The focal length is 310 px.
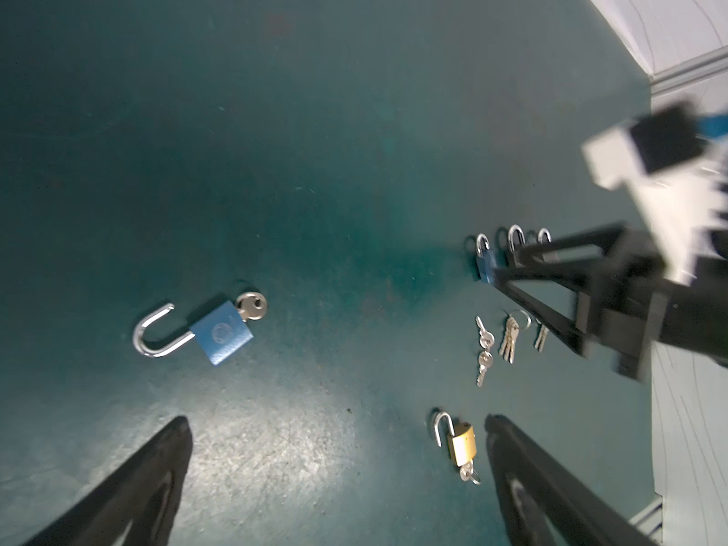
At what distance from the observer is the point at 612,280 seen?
20.8cm

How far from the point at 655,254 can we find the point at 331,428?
0.245 meters

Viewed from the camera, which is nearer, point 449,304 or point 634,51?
point 449,304

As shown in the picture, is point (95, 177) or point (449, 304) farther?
point (449, 304)

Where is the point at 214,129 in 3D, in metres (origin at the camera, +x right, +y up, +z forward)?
(-0.086, 0.077, 0.166)

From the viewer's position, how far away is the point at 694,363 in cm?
59.3

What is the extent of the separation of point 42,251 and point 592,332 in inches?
12.05

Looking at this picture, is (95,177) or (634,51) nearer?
(95,177)

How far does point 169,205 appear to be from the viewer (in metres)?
0.152

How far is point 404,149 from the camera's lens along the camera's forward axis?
25.2cm

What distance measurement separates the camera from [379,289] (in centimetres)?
23.6

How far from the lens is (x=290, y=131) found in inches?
7.60

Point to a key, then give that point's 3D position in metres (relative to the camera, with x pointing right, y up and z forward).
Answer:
(252, 305), at (-0.066, -0.018, 0.174)

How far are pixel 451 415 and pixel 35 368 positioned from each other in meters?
0.282

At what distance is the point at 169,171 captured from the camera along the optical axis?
152 millimetres

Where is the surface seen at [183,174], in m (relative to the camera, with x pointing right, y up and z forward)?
(-0.098, 0.050, 0.156)

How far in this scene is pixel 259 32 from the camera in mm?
181

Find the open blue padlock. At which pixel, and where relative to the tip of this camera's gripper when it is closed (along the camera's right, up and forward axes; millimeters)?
[218,333], offset (-68, 18, 62)

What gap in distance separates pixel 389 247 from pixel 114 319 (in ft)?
0.583
